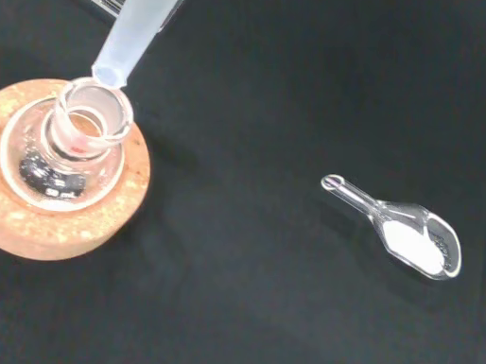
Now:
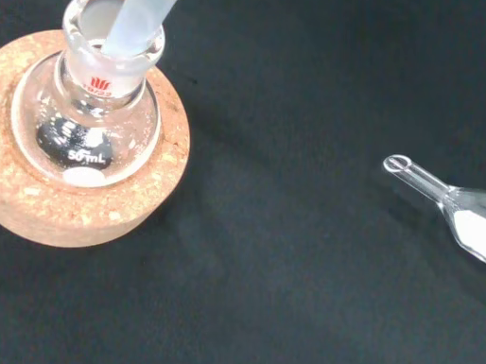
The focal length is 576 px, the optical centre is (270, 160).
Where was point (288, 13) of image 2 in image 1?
[239, 52]
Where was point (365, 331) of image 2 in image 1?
[302, 325]
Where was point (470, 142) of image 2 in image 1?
[400, 160]
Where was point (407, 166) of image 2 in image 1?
[341, 184]
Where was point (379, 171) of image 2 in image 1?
[317, 189]
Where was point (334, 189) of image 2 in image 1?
[277, 205]
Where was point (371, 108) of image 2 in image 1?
[312, 133]
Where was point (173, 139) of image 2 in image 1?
[135, 169]
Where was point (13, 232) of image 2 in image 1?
[2, 248]
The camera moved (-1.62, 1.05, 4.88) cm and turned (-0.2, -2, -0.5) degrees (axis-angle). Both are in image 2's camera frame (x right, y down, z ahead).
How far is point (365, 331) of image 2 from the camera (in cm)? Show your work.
Same point in image 1: (302, 325)
Lens distortion: small
With the camera's turn undone = (302, 325) rotated by (0.2, 2, 0.5) degrees = (321, 324)
Disparity in x = 321 - 365 = -44 px
Pixels from centre = 321 - 270 = 51 px
Depth = (focal length * move right - pixels from centre * move ahead) / disparity = (576 * (-1.62) - 51 * 4.88) / (-44) = (-933.12 - 248.88) / (-44) = -1182 / (-44) = 26.9 cm
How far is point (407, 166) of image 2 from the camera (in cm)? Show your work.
Same point in image 1: (341, 184)
Lens distortion: small
With the camera's turn undone = (341, 184) rotated by (0.2, 2, 0.5) degrees = (361, 183)
Disparity in x = 361 - 407 = -46 px
Pixels from centre = 361 - 270 = 91 px
Depth = (focal length * move right - pixels from centre * move ahead) / disparity = (576 * (-1.62) - 91 * 4.88) / (-46) = (-933.12 - 444.08) / (-46) = -1377.2 / (-46) = 29.9 cm
